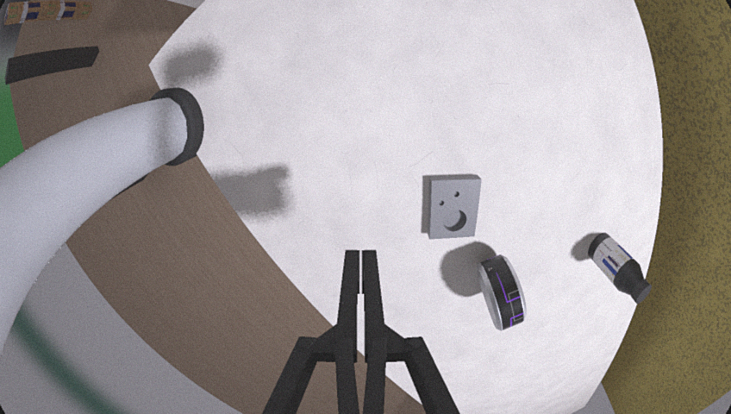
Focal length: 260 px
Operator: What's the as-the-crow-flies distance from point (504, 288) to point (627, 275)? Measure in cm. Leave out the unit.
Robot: 19
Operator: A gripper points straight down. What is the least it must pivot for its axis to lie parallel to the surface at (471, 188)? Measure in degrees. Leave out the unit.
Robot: 90
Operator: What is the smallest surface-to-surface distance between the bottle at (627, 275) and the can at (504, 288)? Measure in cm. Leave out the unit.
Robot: 15
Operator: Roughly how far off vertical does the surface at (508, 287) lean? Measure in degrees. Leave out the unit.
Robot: 36
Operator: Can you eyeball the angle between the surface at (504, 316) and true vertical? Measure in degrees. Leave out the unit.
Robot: 76
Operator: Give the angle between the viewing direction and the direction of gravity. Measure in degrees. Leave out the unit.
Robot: 26
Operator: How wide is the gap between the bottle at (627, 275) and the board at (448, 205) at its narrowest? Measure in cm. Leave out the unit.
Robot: 21
